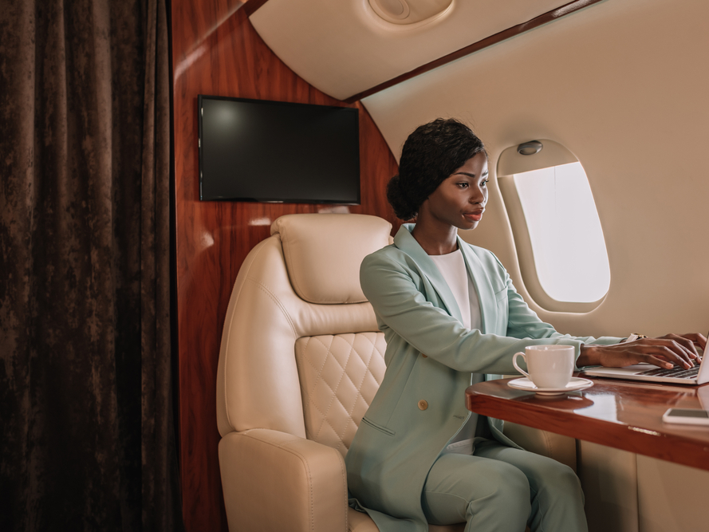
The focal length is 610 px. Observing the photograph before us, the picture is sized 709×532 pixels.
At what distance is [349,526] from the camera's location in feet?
4.60

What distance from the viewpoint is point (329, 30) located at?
2.01 m

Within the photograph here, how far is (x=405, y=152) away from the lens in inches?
65.1

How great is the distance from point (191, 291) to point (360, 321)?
59 centimetres

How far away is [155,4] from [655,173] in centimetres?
170

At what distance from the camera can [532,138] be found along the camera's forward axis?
2.08 meters

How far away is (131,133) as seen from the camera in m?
2.13

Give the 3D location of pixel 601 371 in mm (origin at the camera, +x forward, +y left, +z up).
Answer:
(1230, -499, -212)

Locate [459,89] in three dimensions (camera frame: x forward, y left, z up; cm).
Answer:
(212, -37, 62)

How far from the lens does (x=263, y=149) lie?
2.23m

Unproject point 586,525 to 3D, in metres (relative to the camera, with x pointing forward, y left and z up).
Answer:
(1.33, -0.51, -0.57)

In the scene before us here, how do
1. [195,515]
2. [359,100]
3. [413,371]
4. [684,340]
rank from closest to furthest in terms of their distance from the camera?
[684,340], [413,371], [195,515], [359,100]

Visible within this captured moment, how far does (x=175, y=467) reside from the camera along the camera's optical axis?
2115 millimetres

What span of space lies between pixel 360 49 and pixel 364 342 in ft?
3.26

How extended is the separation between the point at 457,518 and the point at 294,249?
96 centimetres

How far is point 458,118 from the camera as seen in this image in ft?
7.24

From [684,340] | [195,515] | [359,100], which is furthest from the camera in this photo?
[359,100]

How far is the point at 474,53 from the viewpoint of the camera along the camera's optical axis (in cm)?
197

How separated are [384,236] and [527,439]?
0.85 meters

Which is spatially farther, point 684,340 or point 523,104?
point 523,104

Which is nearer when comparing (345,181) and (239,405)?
(239,405)

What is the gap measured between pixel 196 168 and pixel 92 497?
1157 millimetres

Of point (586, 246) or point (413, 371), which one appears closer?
point (413, 371)
